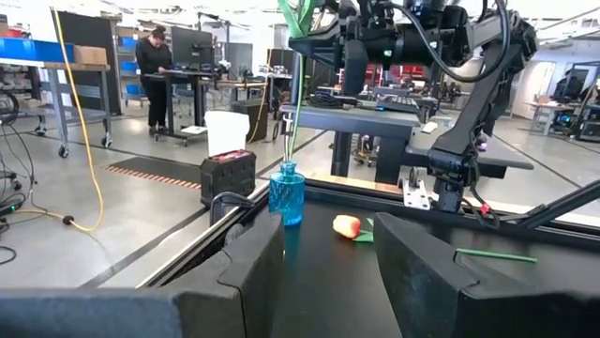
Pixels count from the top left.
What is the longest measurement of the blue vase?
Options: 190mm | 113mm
113mm
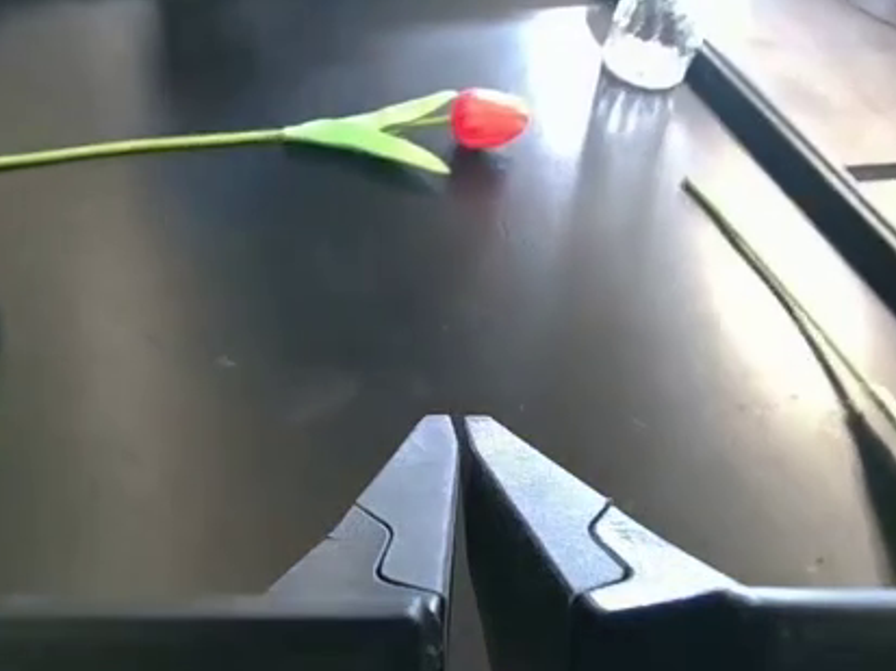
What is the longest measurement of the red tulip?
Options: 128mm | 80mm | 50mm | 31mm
50mm
